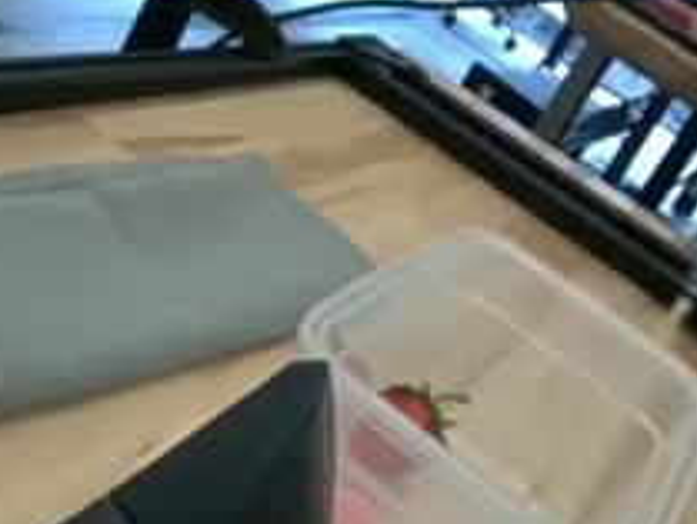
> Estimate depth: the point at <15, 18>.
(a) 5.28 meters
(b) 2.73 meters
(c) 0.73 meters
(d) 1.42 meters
(b) 2.73 meters
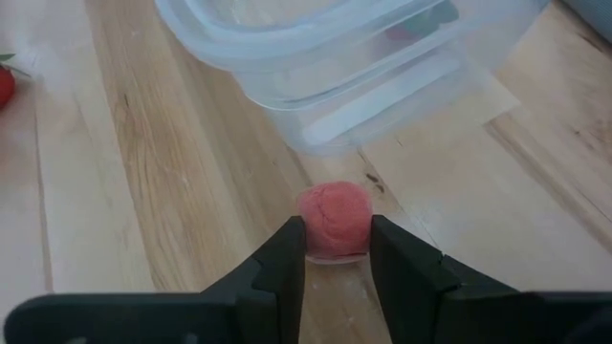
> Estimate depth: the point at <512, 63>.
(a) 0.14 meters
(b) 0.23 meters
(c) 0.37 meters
(a) 0.14 meters
